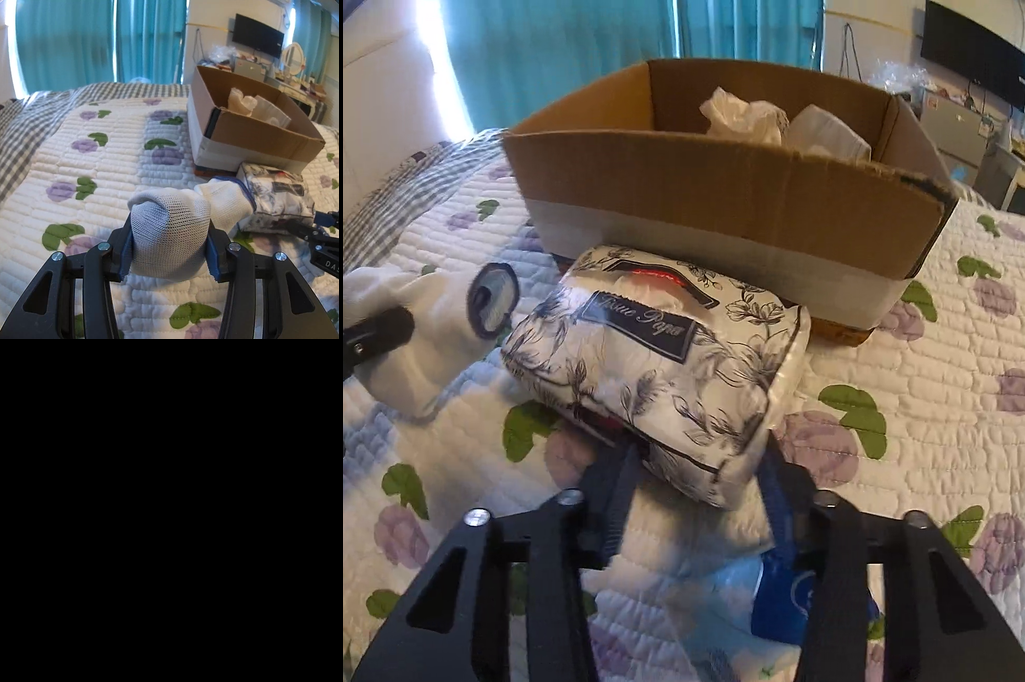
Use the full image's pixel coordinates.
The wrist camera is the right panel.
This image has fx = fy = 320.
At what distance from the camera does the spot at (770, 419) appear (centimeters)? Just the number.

10.0

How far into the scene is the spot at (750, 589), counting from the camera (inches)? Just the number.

3.3

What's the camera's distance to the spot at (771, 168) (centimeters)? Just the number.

9.9

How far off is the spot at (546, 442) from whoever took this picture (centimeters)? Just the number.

14.1

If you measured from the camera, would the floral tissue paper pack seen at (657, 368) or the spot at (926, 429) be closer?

floral tissue paper pack seen at (657, 368)

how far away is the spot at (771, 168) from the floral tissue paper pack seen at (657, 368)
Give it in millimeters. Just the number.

79

